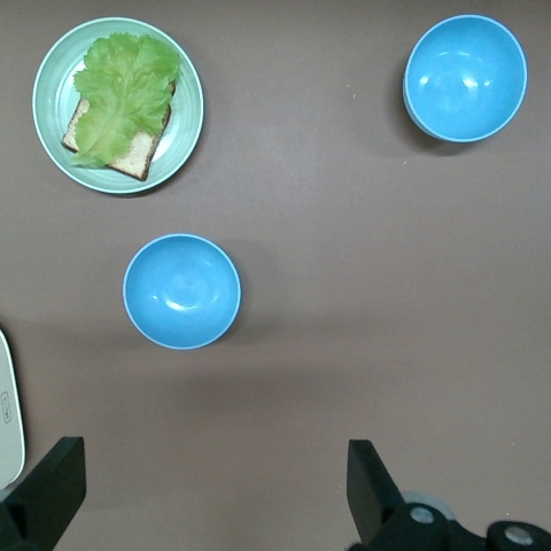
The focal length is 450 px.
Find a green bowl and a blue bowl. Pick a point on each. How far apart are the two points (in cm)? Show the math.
Green bowl: at (55, 98), depth ≈ 52.8 cm
Blue bowl: at (466, 68), depth ≈ 52.4 cm
Difference across the image ≈ 49.1 cm
Depth difference = 52.8 − 52.4 = 0.4 cm
Distance = √(difference across the image² + depth difference²) = √(49.1² + 0.4²) = 49.1 cm
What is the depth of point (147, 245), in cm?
50.3
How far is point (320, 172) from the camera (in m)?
0.548
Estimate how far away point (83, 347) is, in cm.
57.4
